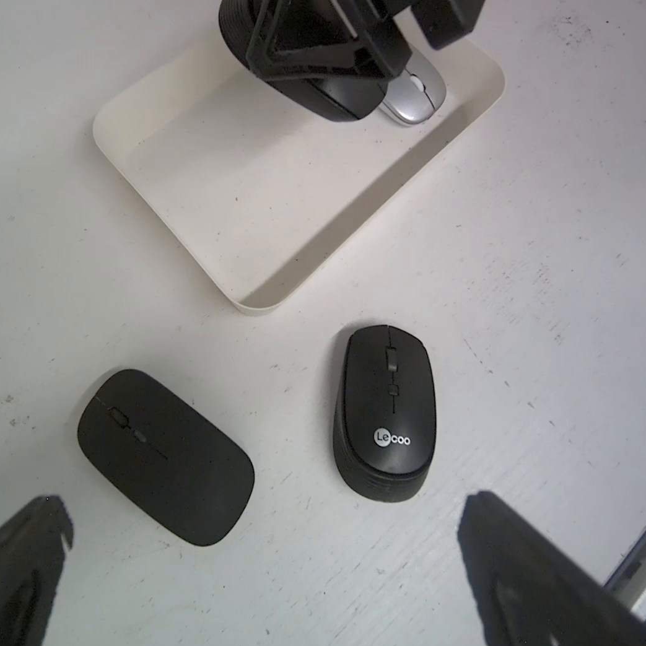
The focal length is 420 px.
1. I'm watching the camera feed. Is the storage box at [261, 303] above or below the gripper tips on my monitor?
Above
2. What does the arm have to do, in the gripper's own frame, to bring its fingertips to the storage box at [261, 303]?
0.5cm left / 6.0cm down / 19.2cm forward
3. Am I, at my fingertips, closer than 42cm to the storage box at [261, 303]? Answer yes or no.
Yes
